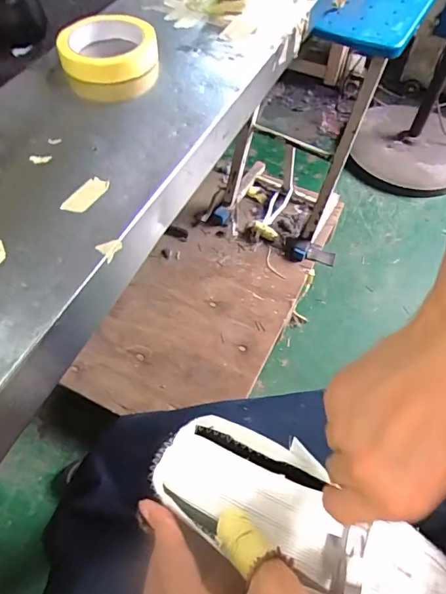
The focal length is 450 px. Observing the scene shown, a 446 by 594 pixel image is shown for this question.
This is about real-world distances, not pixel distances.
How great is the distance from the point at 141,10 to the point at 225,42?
0.434ft

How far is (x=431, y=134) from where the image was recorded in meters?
1.531

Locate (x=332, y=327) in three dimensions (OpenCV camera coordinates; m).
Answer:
(0.283, 0.078, 1.150)

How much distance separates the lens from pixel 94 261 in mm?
345

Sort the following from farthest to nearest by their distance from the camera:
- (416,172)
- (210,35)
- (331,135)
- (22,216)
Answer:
(331,135)
(416,172)
(210,35)
(22,216)

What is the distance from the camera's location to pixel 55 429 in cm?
99.1

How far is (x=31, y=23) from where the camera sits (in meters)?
0.578

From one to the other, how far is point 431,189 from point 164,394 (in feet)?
3.539

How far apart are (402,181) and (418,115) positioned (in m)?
0.338

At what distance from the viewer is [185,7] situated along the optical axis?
0.572 metres

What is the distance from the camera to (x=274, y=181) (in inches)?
49.56

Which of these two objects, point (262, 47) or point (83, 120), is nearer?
point (83, 120)

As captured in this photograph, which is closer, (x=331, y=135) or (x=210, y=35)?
(x=210, y=35)

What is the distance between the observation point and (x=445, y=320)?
22.1 centimetres

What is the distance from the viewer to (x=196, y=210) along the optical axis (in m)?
1.231

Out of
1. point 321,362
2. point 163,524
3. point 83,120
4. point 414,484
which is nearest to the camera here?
point 414,484

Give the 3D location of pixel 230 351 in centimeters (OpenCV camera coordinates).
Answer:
(1.7, 12.0, 97.9)

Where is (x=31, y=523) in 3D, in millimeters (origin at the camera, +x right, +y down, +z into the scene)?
(-385, 454, 896)

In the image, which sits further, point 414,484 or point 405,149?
point 405,149

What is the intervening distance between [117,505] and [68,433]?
649 millimetres

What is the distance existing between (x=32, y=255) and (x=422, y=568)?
1.233ft

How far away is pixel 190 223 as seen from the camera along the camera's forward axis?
3.951 ft

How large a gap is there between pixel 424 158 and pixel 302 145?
0.669 m
